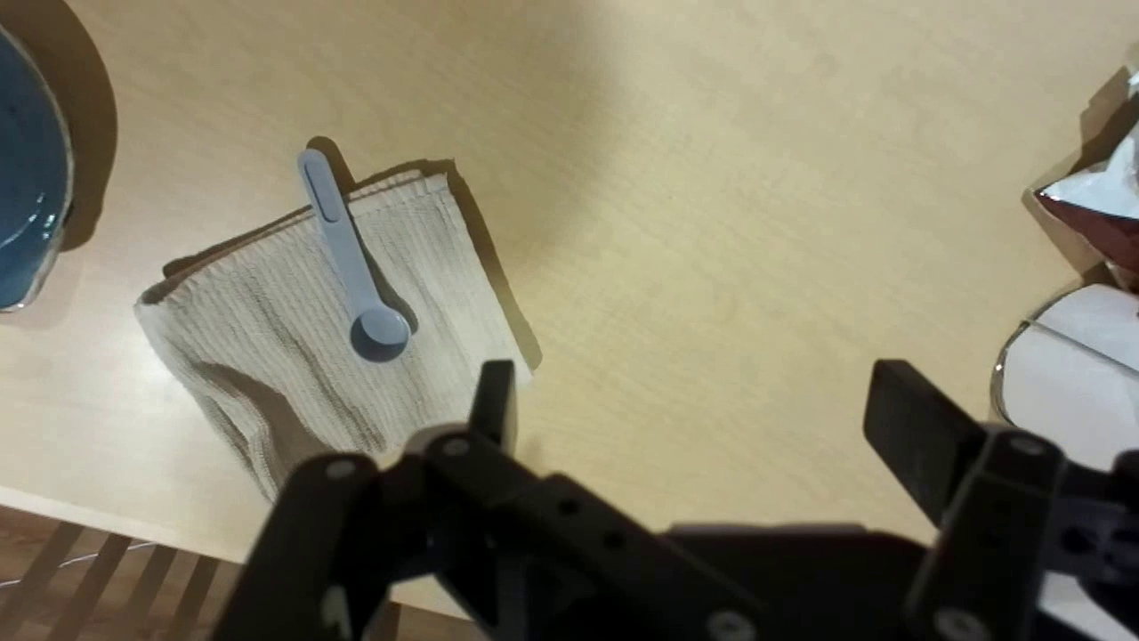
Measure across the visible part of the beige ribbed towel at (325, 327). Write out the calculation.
Actual span ≈ 18.4 cm
Edge pixels: (280, 221), (379, 453)
Apparent span = √((379 − 280)² + (453 − 221)²) = 252 px
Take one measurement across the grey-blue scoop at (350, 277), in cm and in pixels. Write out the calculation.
Actual span ≈ 13.6 cm
Edge pixels: (300, 173), (391, 359)
Apparent span = √((391 − 300)² + (359 − 173)²) = 207 px
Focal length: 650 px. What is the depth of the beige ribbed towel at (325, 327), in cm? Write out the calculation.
Depth = focal length × actual span ÷ apparent span = 650 × 18.4 ÷ 252 = 47.5 cm
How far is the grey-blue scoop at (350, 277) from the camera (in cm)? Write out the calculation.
Depth = focal length × actual span ÷ apparent span = 650 × 13.6 ÷ 207 = 42.7 cm
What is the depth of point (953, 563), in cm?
7.9
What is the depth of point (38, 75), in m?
0.344
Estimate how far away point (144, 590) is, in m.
0.672
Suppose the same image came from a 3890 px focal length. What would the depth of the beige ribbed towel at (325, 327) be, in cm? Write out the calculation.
Depth = focal length × actual span ÷ apparent span = 3890 × 18.4 ÷ 252 = 284.0 cm
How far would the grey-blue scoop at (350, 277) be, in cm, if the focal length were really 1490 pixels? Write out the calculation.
Depth = focal length × actual span ÷ apparent span = 1490 × 13.6 ÷ 207 = 97.9 cm
